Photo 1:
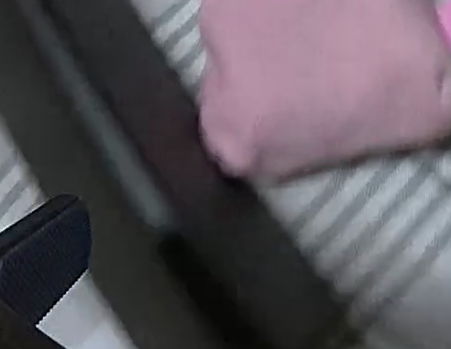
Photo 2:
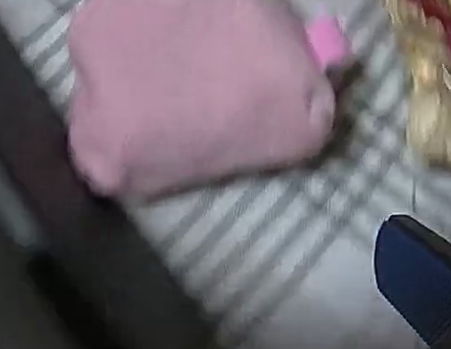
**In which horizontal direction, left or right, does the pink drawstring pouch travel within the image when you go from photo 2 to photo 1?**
right

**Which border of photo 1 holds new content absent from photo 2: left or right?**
left

